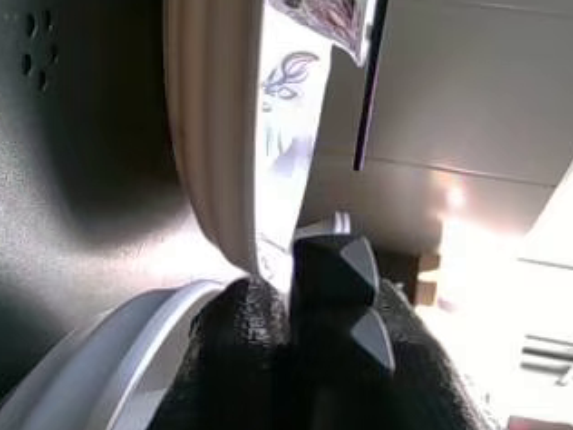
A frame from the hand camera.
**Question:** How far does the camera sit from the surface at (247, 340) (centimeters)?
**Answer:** 7.9

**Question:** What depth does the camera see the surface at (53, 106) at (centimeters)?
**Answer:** 16.5

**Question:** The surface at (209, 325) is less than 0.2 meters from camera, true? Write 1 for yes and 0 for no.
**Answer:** 1

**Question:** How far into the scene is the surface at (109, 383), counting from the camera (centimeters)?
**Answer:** 13.4

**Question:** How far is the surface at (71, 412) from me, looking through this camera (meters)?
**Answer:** 0.125

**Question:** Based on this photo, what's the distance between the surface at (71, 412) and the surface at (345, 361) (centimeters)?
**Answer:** 7.1

